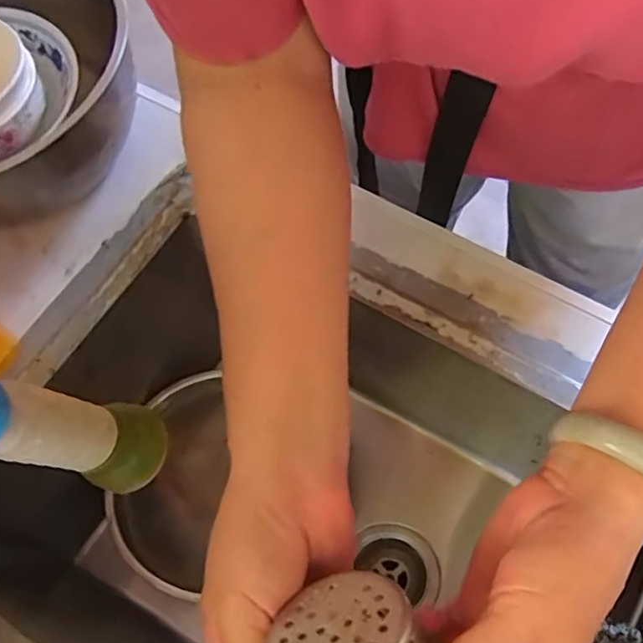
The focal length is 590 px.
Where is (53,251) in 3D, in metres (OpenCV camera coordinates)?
(-0.237, -0.059, 0.562)

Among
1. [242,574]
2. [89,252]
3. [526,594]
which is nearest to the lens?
[526,594]

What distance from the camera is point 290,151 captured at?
33.7cm

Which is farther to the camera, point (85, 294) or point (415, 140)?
point (85, 294)

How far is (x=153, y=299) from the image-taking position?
22.20 inches

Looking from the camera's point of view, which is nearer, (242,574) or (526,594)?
(526,594)

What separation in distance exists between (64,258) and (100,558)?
0.32 metres

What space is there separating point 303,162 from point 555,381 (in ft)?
0.87

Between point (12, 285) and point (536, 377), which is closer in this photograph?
point (536, 377)

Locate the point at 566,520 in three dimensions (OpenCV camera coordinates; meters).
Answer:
(0.105, 0.086, 0.236)

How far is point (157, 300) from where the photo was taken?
568mm

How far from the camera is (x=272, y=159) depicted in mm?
333

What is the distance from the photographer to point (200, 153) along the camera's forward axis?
34.3cm

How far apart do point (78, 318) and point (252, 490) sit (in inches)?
12.72

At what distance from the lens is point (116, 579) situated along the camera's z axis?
63.8 centimetres

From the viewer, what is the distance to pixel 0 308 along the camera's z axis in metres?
0.54

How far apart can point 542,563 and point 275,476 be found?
124 millimetres

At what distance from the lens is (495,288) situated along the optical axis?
1.654 feet

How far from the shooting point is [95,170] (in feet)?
1.82

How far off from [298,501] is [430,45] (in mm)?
233

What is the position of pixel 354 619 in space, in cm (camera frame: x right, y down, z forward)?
(1.4, 12.4, 23.2)

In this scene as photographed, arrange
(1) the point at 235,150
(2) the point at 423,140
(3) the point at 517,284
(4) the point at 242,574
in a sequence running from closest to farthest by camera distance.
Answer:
1. (4) the point at 242,574
2. (1) the point at 235,150
3. (2) the point at 423,140
4. (3) the point at 517,284

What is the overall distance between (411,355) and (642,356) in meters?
0.36
